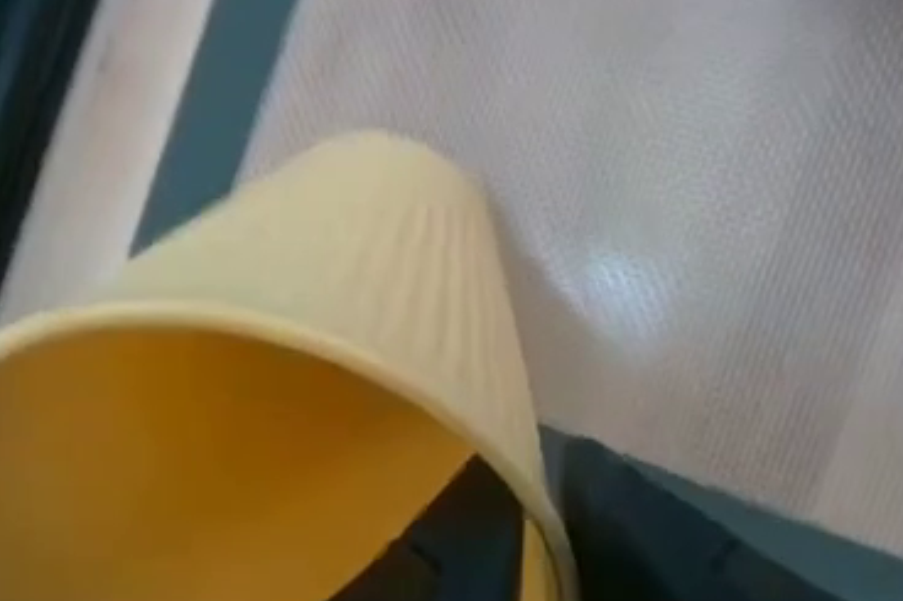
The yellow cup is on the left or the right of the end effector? Left
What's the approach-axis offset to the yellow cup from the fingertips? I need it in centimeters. 3.7 centimeters
